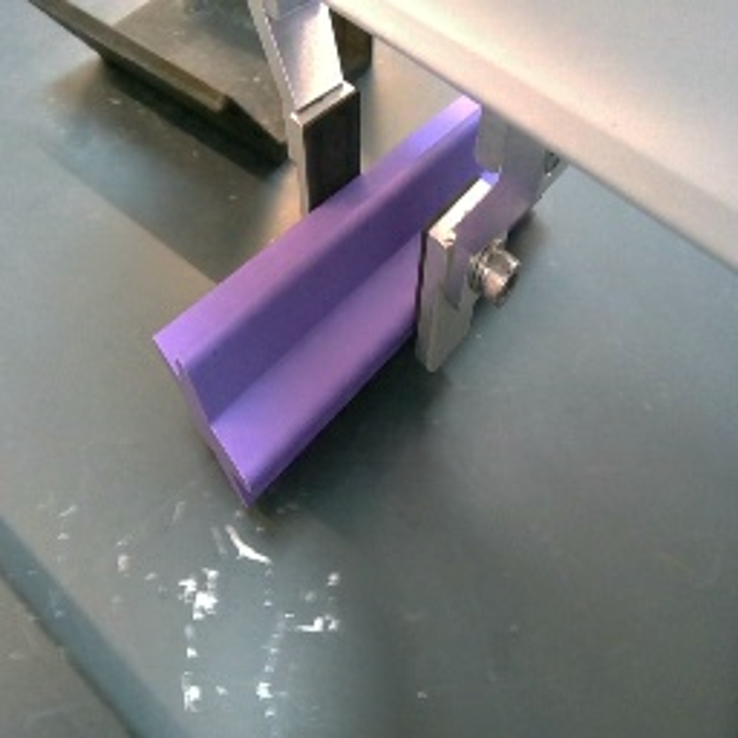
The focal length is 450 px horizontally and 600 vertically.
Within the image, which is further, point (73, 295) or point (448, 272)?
point (73, 295)

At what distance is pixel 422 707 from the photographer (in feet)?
0.365

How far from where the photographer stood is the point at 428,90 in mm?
226

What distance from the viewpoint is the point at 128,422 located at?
143mm

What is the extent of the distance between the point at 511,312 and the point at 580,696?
0.310ft

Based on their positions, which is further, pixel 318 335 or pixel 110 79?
pixel 110 79

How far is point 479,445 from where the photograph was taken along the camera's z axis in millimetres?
143

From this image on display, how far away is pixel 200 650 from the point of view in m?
0.116

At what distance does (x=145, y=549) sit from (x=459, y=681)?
90 mm

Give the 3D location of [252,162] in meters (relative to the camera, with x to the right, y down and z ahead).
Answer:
(-0.048, -0.068, 0.198)

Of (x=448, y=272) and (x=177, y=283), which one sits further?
(x=177, y=283)

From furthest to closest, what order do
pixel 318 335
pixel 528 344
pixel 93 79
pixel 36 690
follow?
pixel 93 79, pixel 528 344, pixel 318 335, pixel 36 690

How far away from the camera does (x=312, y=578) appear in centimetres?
12.4

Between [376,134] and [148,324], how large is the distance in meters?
0.120

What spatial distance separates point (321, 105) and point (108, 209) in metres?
0.105

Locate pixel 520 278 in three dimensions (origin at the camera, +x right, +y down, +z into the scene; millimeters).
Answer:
(62, -26, 174)

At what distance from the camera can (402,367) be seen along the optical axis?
0.154 metres

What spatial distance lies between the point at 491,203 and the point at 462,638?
0.086 metres

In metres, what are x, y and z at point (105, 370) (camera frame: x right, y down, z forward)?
(-0.086, 0.000, 0.151)

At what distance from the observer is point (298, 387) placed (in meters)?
0.127

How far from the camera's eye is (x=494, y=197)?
4.52 inches

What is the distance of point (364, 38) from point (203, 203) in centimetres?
10.6

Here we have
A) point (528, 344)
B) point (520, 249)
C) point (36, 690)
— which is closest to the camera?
point (36, 690)
